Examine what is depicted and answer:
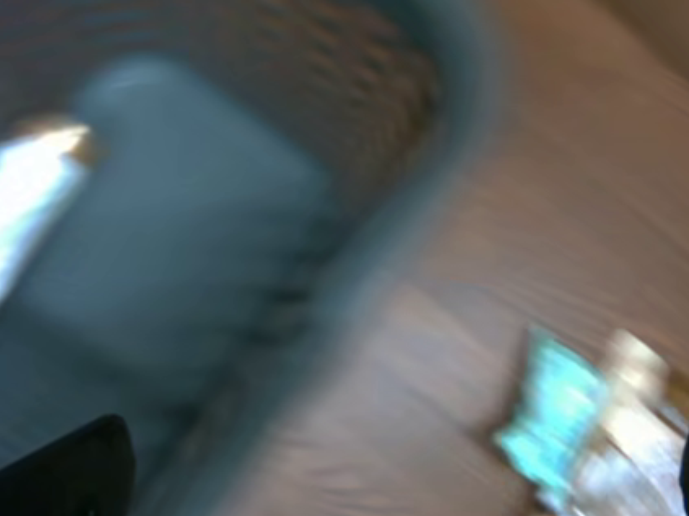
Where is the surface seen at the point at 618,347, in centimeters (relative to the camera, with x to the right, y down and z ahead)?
(26.9, 8.8, 49.4)

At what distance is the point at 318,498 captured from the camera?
45.4 cm

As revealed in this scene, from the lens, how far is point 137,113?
44.3 centimetres

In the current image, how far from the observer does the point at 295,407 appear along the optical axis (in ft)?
1.513

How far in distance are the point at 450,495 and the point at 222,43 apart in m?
0.440

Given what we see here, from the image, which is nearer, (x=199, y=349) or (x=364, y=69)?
(x=199, y=349)

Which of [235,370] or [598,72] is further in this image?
[598,72]

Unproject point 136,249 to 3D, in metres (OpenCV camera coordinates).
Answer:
(-0.163, -0.006, 0.435)

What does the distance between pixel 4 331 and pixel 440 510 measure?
38.0 cm

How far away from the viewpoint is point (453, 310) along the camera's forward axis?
0.485 m

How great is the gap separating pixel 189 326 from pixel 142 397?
0.209 feet

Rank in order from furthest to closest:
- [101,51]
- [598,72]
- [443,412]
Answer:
[598,72], [443,412], [101,51]

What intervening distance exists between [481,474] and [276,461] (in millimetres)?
183

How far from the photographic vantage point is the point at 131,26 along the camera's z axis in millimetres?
426

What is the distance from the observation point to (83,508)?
0.086 meters

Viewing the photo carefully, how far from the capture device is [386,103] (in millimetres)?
484

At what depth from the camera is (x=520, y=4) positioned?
53.3cm

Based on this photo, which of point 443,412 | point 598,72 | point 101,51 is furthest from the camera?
point 598,72

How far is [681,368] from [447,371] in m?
0.246

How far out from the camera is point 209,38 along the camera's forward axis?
0.455 m

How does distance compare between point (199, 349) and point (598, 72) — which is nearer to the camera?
point (199, 349)

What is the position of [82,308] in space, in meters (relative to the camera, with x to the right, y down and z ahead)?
(-0.200, 0.039, 0.427)

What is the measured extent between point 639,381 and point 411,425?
0.760 feet
